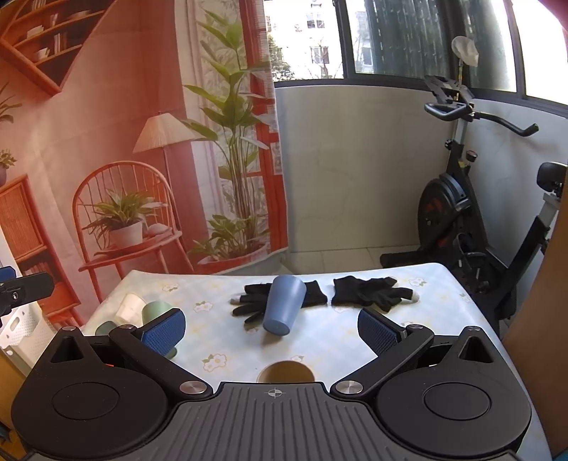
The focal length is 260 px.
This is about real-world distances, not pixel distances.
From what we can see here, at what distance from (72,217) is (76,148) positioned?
0.829 ft

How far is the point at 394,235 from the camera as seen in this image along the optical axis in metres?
1.517

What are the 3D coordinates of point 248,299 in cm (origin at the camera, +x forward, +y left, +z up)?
(56.0, 5.0, -11.1)

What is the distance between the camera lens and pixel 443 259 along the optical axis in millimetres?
1070

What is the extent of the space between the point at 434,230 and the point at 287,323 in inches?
41.10

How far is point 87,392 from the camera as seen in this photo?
0.151 ft

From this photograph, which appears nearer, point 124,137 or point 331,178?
point 124,137

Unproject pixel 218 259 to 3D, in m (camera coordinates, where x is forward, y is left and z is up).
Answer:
(1.155, 0.237, -0.050)

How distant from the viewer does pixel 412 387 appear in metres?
0.053

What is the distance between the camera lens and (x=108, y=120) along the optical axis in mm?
705

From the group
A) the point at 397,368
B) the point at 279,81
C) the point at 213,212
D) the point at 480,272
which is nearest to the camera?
the point at 397,368

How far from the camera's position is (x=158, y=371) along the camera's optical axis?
6.2cm

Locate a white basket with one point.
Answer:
(21, 329)

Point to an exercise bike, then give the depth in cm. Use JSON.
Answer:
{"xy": [461, 212], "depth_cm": 90.3}

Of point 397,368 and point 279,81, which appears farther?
point 279,81

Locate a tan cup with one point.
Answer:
(285,372)

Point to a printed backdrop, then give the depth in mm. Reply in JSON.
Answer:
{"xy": [106, 141], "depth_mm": 733}

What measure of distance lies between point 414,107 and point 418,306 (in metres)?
1.190

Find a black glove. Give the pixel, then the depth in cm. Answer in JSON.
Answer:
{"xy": [255, 299], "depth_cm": 55.7}

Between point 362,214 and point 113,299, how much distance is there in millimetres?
1320

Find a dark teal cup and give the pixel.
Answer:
[104, 327]

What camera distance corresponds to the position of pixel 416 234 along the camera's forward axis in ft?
4.916

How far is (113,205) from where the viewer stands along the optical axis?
835 mm
